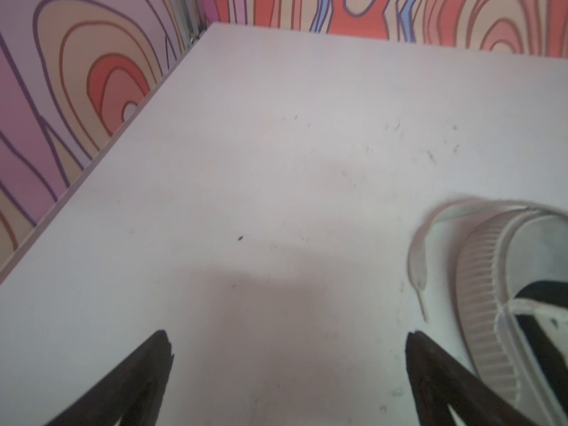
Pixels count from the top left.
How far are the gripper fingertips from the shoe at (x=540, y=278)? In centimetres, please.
14.1

